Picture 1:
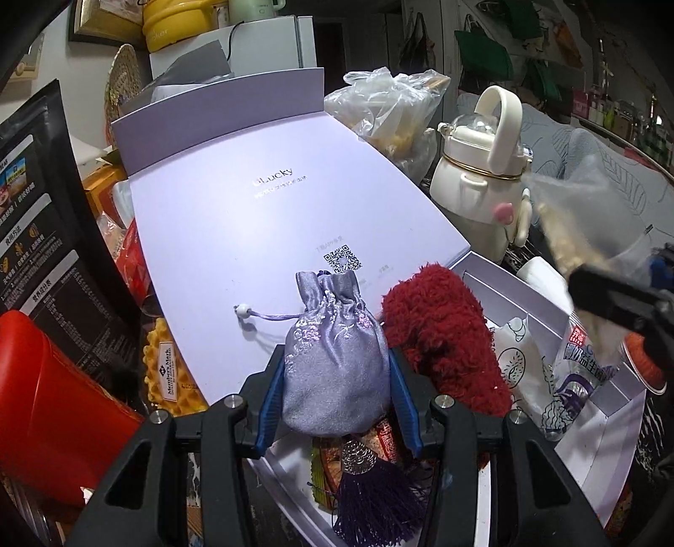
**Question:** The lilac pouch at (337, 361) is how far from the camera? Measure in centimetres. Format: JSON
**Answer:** {"answer_cm": 9.7}

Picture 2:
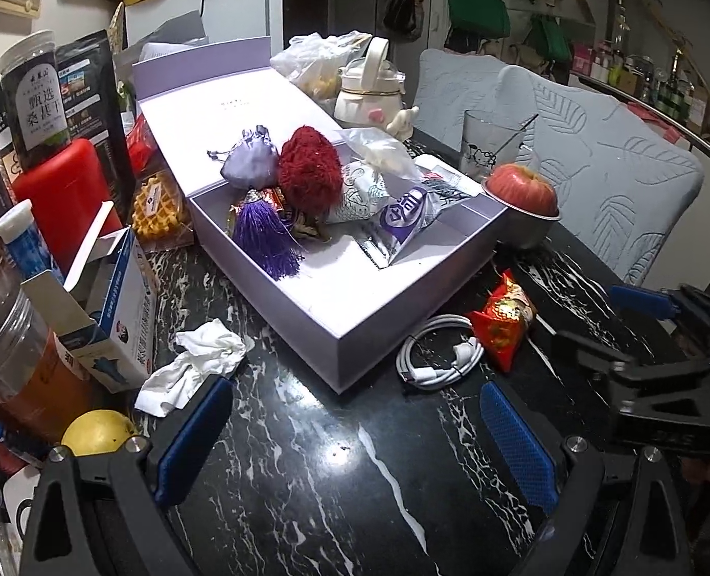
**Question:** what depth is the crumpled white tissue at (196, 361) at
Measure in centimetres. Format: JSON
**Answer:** {"answer_cm": 18.6}

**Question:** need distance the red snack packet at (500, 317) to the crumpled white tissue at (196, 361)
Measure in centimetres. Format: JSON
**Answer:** {"answer_cm": 21.1}

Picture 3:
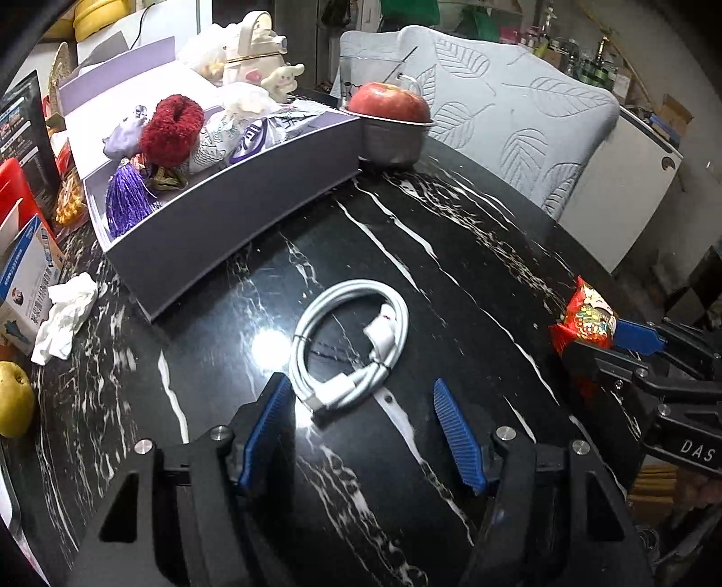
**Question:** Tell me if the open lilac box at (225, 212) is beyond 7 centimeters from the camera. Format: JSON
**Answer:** {"answer": true}

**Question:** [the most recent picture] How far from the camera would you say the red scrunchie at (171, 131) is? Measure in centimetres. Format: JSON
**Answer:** {"answer_cm": 16.8}

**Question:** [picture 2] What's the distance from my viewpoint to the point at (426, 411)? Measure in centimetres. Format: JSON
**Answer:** {"answer_cm": 18.9}

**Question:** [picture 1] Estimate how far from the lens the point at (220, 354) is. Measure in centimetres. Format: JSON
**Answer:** {"answer_cm": 12.6}

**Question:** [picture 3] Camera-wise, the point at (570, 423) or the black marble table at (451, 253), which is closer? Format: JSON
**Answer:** {"answer": "point at (570, 423)"}

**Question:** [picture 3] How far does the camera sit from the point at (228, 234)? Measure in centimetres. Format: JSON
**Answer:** {"answer_cm": 16.2}

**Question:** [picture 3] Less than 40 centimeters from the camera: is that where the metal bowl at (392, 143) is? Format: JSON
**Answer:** {"answer": true}

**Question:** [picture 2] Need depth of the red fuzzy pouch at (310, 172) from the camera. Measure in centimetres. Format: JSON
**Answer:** {"answer_cm": 25.1}

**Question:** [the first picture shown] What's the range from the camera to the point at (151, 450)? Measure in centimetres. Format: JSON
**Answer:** {"answer_cm": 4.8}

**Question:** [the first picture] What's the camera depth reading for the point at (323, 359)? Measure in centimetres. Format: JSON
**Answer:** {"answer_cm": 9.8}

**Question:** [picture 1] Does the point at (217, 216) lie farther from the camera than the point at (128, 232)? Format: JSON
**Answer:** {"answer": false}

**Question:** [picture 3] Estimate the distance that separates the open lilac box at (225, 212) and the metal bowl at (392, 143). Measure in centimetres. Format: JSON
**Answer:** {"answer_cm": 15.9}

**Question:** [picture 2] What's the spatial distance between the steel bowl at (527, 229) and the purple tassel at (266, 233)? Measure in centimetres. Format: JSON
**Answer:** {"answer_cm": 25.0}

